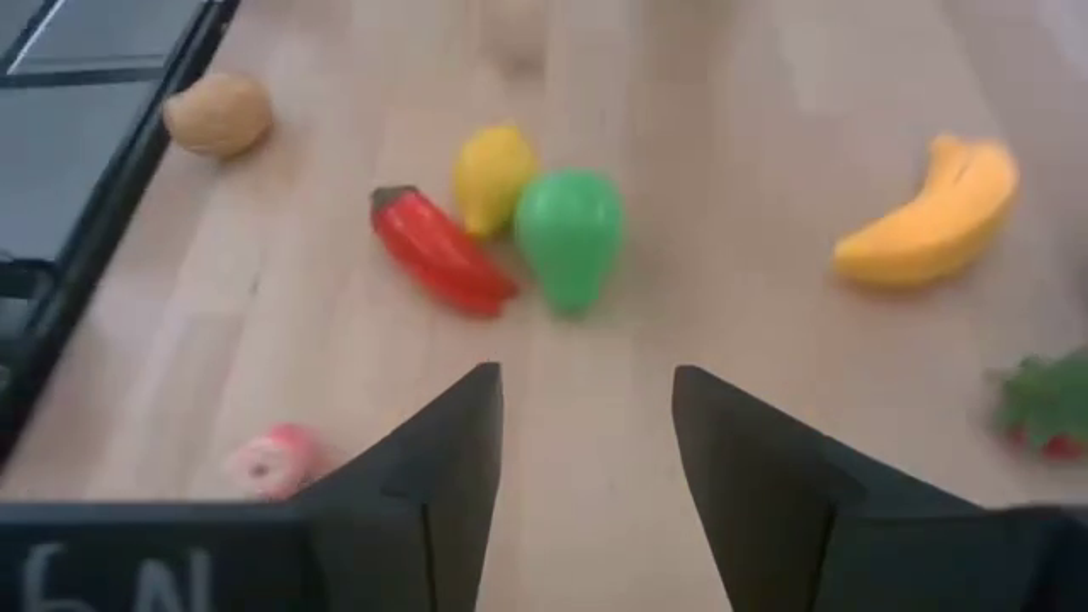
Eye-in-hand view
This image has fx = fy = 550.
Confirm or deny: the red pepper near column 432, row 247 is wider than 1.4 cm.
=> Yes
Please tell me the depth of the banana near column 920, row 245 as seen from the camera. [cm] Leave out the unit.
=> 22.7
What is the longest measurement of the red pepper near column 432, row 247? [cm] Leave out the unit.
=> 8.5
